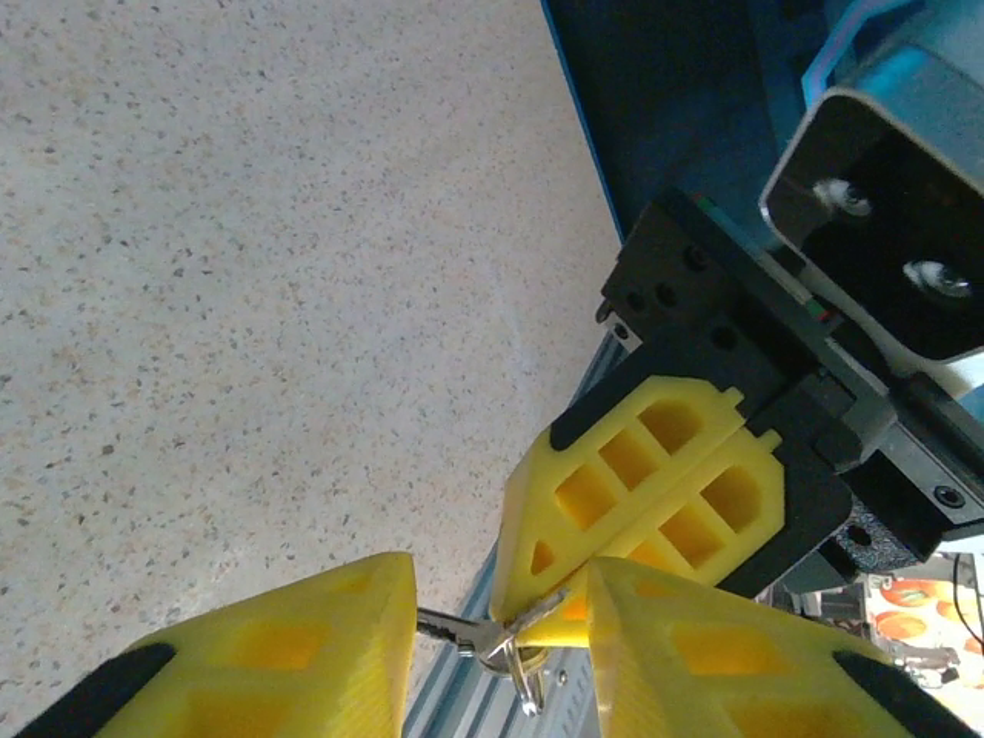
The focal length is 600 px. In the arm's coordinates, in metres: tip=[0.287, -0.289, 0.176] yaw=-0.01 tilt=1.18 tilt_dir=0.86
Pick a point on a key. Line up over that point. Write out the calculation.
Key: at (480, 637)
Spot straight below the gripper: (45, 571)
Gap right in the image: about 0.024 m
Gap up in the image: about -0.011 m
Image right, in the arm's axes = (cos(yaw), sin(yaw)) = (cos(-0.01), sin(-0.01)) = (1.000, -0.010)
Image up, in the arm's axes = (-sin(yaw), cos(yaw)) = (0.010, 1.000)
Move = gap right * image right + gap up * image up = 0.024 * (1.000, -0.010) + (-0.011) * (0.010, 1.000) = (0.024, -0.011) m
New position = tip + move = (0.287, -0.289) + (0.024, -0.011) = (0.311, -0.300) m
Distance to move = sqrt(0.024^2 + (-0.011)^2) = 0.026 m
Lined up before the move (within 0.02 m)? 0.026 >= 0.02, so no
